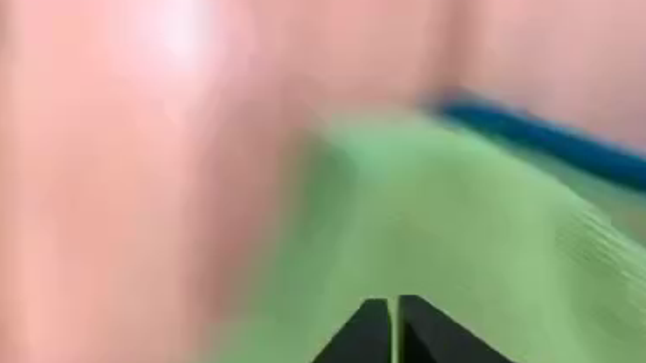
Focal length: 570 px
the point at x=42, y=287 z distance from camera - 26 cm.
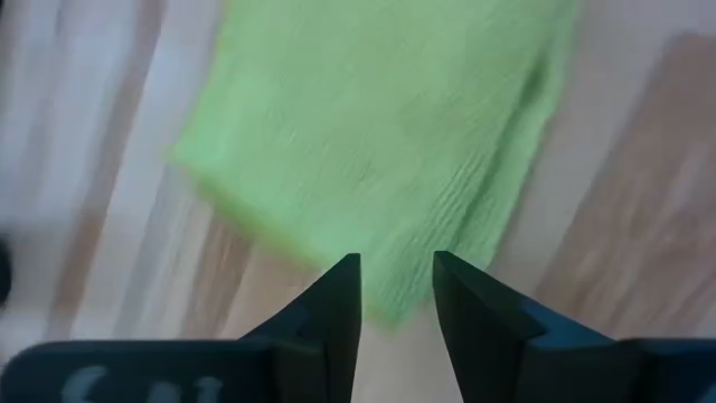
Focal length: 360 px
the point at x=585, y=246 z distance from camera - 13 cm.
